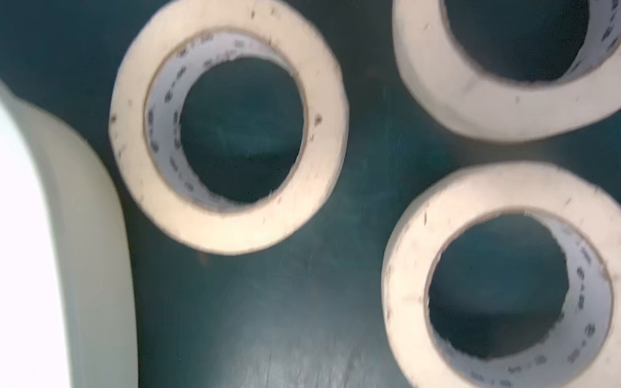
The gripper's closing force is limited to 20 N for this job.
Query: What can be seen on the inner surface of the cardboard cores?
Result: The inner surface has dark printed marks repeated around it.
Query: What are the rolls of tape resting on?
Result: A dark green surface
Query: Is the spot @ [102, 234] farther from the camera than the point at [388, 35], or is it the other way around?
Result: The point at [388, 35]
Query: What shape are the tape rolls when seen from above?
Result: Round rings
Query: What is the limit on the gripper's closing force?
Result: The gripper's closing force is limited to 20 N.
